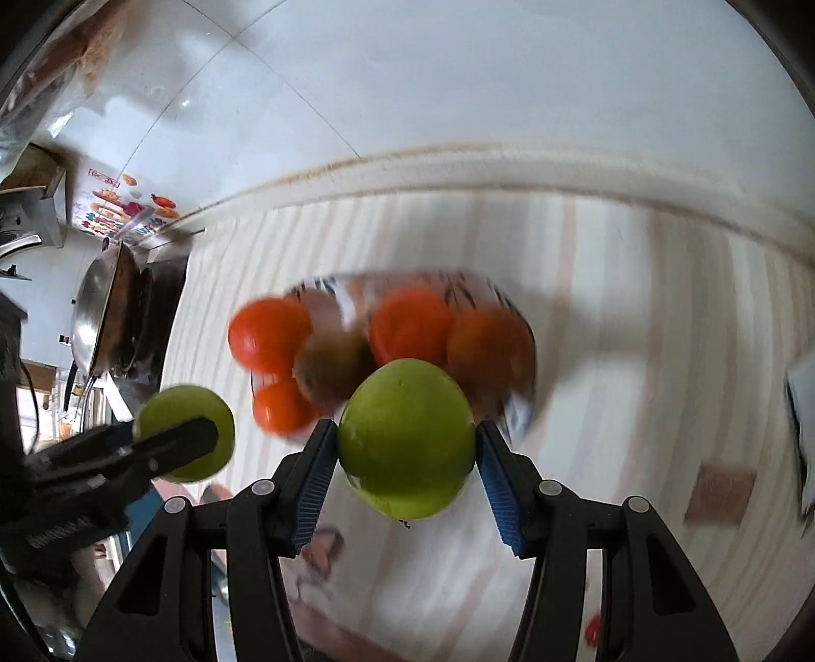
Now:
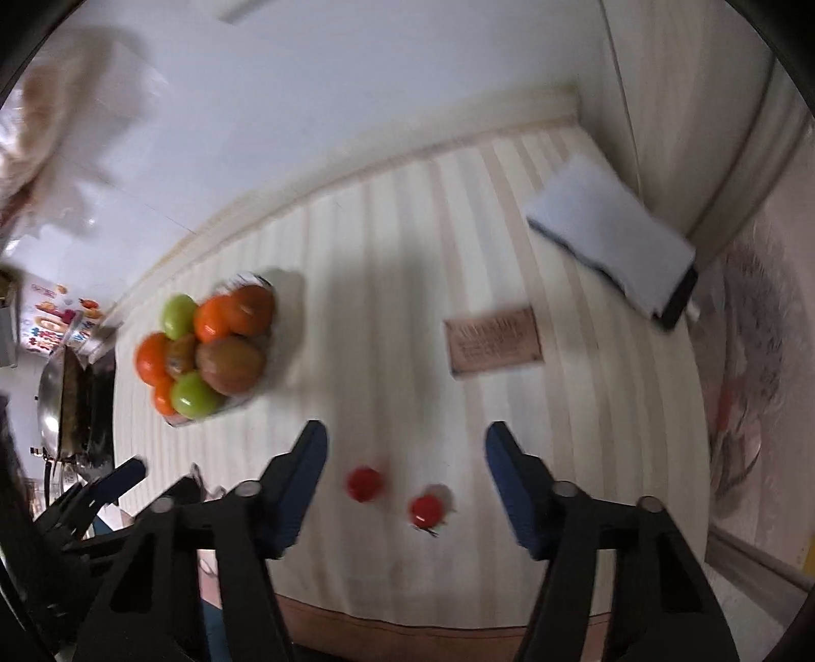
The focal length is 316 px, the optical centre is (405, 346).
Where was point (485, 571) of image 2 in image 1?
out of view
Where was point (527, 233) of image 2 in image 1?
[780, 390]
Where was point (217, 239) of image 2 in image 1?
[396, 180]
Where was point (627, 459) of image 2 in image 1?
[731, 609]
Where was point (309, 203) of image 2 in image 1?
[572, 203]
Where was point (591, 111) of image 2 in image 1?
out of view
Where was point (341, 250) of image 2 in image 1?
[620, 307]
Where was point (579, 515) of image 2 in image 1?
on the gripper
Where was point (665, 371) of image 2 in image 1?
out of view
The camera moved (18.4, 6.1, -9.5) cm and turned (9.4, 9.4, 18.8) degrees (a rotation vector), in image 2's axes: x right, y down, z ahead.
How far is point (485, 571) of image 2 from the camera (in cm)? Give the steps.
Match in image 1: out of view, so can't triangulate
Depth ≈ 20.2 cm
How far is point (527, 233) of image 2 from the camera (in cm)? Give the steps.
Match in image 1: (780, 390)
Lens distortion: too large to triangulate
Depth ≈ 25.5 cm
